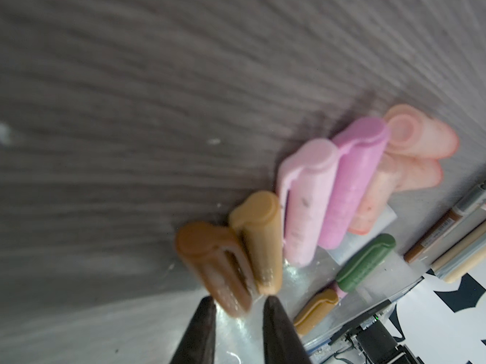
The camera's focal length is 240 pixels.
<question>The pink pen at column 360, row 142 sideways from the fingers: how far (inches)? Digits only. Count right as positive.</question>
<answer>1.4</answer>
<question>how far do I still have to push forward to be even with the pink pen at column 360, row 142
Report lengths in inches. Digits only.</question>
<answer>0.2</answer>
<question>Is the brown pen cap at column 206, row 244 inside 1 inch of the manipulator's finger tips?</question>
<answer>no</answer>
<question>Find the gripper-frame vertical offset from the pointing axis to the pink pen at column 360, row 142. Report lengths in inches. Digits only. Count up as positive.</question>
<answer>2.5</answer>
